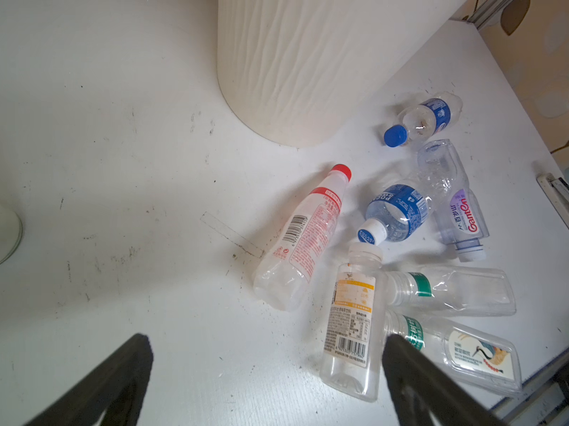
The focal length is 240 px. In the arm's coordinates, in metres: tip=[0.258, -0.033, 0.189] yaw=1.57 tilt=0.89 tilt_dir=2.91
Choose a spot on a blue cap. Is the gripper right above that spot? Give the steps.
Blue cap: pixel (395, 136)
Going straight down, the gripper lands at: (220, 331)
Offset right in the picture ≈ 0.254 m
Offset up in the picture ≈ 0.260 m
Picture right, in the arm's axes = (cos(yaw), sin(yaw)) = (cos(1.57), sin(1.57)) = (0.001, 1.000)
Picture up, in the arm's axes = (-sin(yaw), cos(yaw)) = (-1.000, 0.001)
Move = offset right × picture right + offset up × picture up = 0.254 × (0.001, 1.000) + 0.260 × (-1.000, 0.001) = (-0.260, 0.254) m
New position = tip + move = (0.258, -0.033) + (-0.260, 0.254) = (-0.002, 0.221) m
Length of the move = √((-0.260)² + 0.254²) = 0.363 m
Lined up (within 0.02 m)? 0.363 ≥ 0.02, so no
